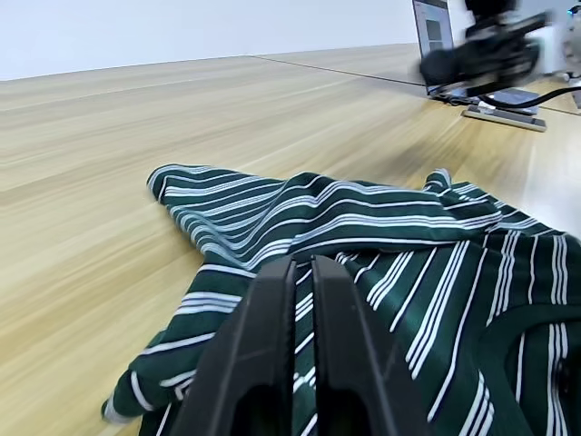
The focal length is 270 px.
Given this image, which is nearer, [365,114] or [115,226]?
[115,226]

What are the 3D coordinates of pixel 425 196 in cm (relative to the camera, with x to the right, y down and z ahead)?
(11.6, -3.5, 24.5)

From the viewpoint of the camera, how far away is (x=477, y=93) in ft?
0.880

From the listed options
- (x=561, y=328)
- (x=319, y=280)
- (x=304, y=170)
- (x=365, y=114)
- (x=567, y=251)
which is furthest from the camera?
(x=365, y=114)

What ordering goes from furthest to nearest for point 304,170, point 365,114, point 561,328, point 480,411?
point 365,114 > point 304,170 > point 561,328 > point 480,411

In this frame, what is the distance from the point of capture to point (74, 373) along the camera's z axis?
5.96 inches

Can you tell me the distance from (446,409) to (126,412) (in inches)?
6.14

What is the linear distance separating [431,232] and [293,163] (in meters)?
0.200

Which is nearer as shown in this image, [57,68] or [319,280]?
[319,280]

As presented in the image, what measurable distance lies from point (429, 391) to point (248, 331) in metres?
0.132

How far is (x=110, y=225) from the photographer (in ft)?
0.812

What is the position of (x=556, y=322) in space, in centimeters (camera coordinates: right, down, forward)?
(17.2, 5.7, 17.9)

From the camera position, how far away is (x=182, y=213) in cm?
24.5

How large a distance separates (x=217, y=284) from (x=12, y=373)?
120mm

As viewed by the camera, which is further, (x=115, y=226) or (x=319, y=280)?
(x=115, y=226)

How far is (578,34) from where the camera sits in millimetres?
267

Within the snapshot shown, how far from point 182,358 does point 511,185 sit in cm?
42.0

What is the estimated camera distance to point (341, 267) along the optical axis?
3.36 inches

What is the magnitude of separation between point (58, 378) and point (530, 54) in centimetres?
44.1

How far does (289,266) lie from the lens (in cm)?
8.5

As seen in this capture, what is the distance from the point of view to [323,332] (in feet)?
0.200

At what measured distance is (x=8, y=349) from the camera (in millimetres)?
157

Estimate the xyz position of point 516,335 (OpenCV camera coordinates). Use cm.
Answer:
(13.9, 6.3, 17.3)
